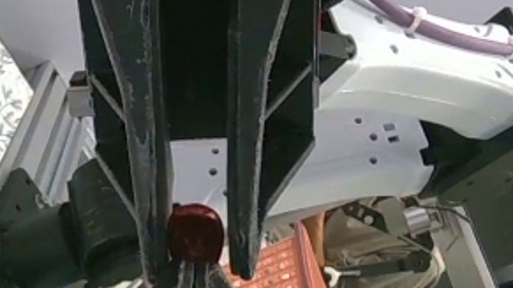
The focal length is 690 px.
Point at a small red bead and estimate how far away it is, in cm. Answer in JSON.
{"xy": [194, 228], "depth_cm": 14.5}
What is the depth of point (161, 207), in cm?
14.8
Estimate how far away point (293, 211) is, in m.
0.509
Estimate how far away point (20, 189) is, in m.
0.600
